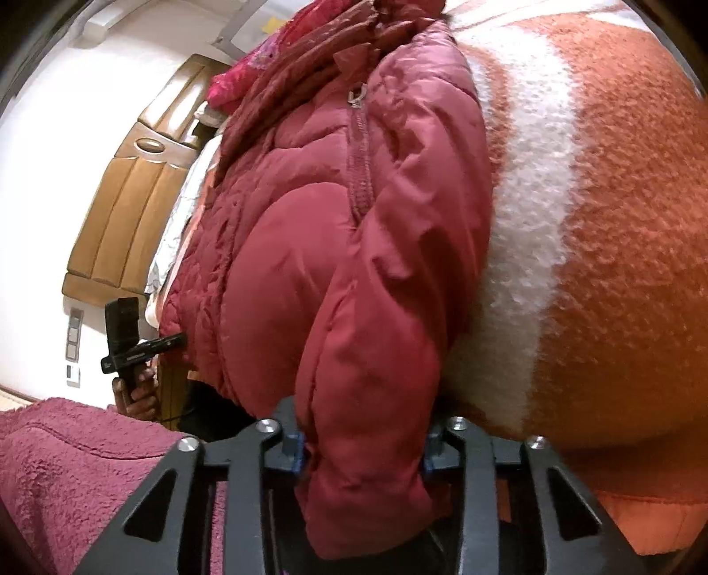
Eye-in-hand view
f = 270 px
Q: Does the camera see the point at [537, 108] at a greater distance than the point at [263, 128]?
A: no
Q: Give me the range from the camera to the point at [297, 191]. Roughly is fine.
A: 15 cm
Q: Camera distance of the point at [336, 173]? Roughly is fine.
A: 14 cm
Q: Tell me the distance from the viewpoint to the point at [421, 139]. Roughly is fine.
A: 7 cm
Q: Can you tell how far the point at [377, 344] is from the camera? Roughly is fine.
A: 7 cm
